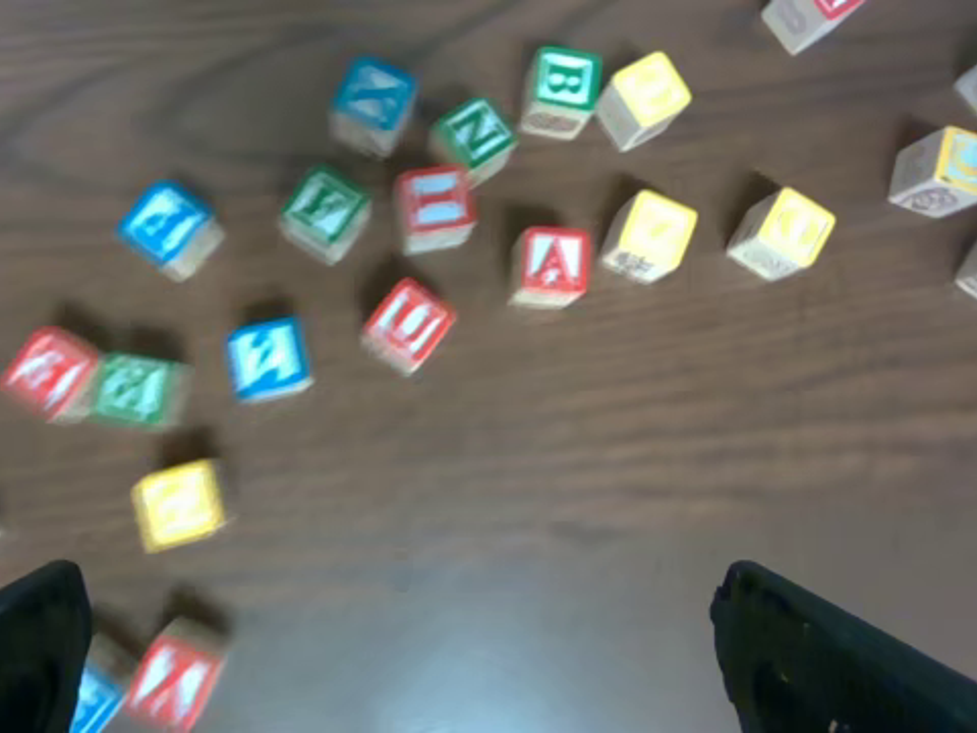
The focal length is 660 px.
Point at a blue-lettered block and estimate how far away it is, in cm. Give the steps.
Location: (271, 355)
Endpoints: (259, 323), (276, 398)
Apparent size = √((276 - 259)² + (398 - 323)²) = 77 px
Real size ≈ 3.4 cm
Distance from the camera = focal length · real size / apparent size = 660 · 3.4 / 77 = 29.1 cm
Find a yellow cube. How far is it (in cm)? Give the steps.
Location: (650, 229)
Endpoints: (629, 277), (668, 199)
Apparent size = √((668 - 629)² + (277 - 199)²) = 87 px
Real size ≈ 4.1 cm
Distance from the camera = focal length · real size / apparent size = 660 · 4.1 / 87 = 31.1 cm
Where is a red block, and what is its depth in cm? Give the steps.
Location: (410, 322)
Endpoints: (380, 306), (435, 348)
Apparent size = √((435 - 380)² + (348 - 306)²) = 69 px
Real size ≈ 3.1 cm
Distance from the camera = focal length · real size / apparent size = 660 · 3.1 / 69 = 29.7 cm
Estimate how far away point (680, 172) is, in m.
0.345
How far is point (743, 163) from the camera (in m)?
0.348
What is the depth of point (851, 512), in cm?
32.9
